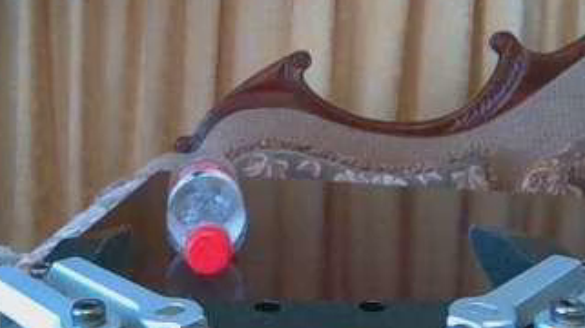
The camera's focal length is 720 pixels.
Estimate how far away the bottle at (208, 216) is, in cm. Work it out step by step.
Physical span ~ 5.9 cm
Edges: (168, 216), (245, 216)
Apparent span = 245 - 168 = 77 px
Distance from the camera = focal length * physical span / apparent span = 720 * 5.9 / 77 = 55.2 cm
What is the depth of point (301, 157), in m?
1.77
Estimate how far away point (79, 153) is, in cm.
256.9
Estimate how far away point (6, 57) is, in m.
2.60
